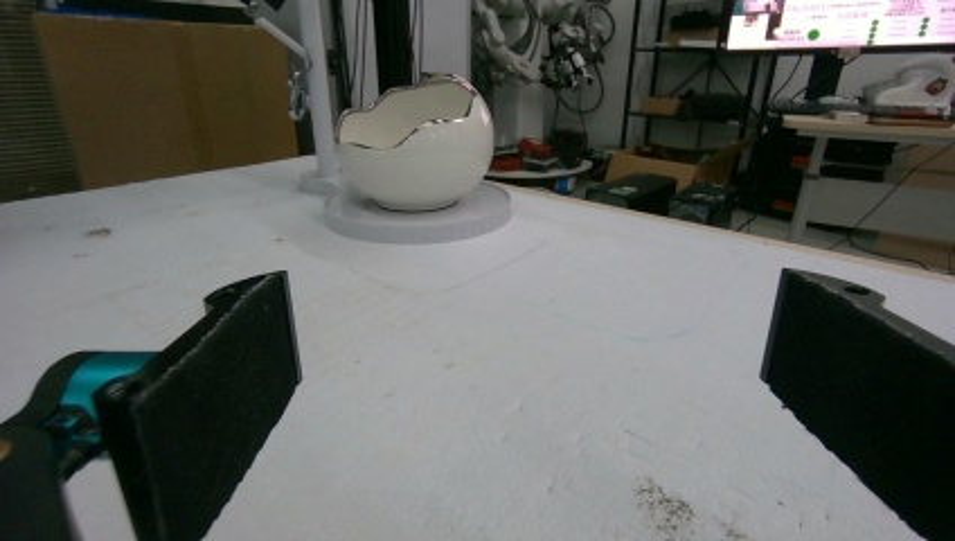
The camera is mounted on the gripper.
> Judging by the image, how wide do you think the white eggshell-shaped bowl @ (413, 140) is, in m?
I'd say 0.128 m.
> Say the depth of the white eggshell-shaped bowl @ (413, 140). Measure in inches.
It's roughly 14.1 in from the lens.
